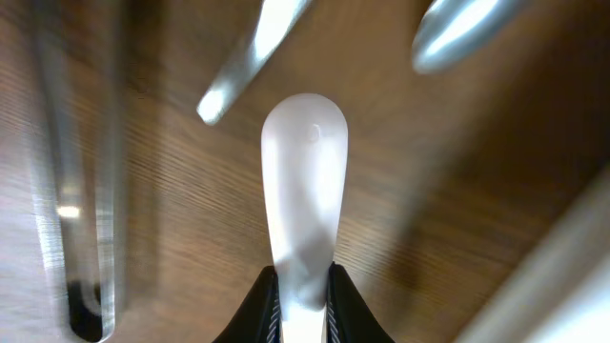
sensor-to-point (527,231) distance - 16 centimeters
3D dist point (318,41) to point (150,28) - 7 centimeters
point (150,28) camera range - 13 centimeters
